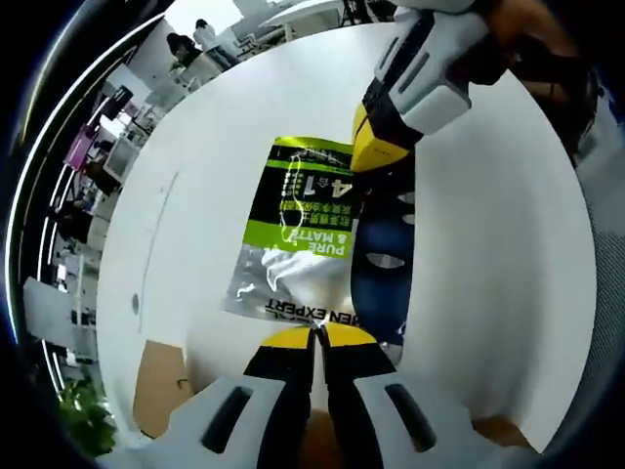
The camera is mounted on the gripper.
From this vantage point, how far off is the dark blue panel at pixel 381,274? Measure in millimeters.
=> roughly 123 mm
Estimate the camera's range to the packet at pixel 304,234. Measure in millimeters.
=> roughly 143 mm
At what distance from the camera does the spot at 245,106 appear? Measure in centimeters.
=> roughly 27.1 cm
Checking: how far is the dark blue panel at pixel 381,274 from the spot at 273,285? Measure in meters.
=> roughly 0.074 m
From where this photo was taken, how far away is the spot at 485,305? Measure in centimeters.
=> roughly 9.2 cm
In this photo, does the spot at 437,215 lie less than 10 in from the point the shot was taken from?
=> yes
